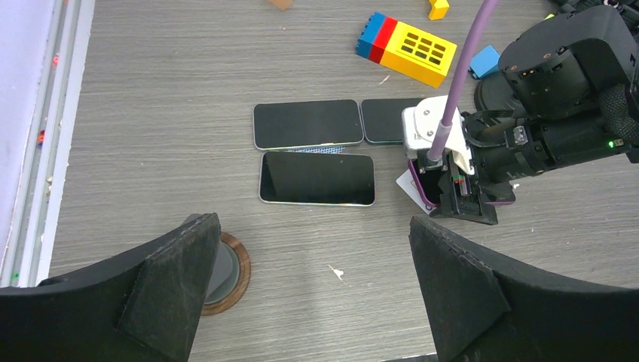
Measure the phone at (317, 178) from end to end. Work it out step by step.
Actual span ~ 14.5 cm
Opposite edges: (260, 176), (373, 181)
Span in the image = sqrt((373 - 260)**2 + (181 - 176)**2) = 113 px
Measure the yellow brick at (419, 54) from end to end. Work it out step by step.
Actual span ~ 9.6 cm
Opposite edges: (388, 42), (449, 67)
Span in the image = sqrt((449 - 388)**2 + (67 - 42)**2) = 66 px
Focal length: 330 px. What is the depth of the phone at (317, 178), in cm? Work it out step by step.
Depth = focal length * actual span / span in the image = 330 * 14.5 / 113 = 42.3 cm
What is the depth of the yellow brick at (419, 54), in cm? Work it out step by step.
Depth = focal length * actual span / span in the image = 330 * 9.6 / 66 = 48.0 cm
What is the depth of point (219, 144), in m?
0.427
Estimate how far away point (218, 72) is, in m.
0.466
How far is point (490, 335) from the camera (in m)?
0.081
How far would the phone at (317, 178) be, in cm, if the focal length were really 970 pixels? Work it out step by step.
Depth = focal length * actual span / span in the image = 970 * 14.5 / 113 = 124.5 cm
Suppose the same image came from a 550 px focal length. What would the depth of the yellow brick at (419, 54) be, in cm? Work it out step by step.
Depth = focal length * actual span / span in the image = 550 * 9.6 / 66 = 80.0 cm
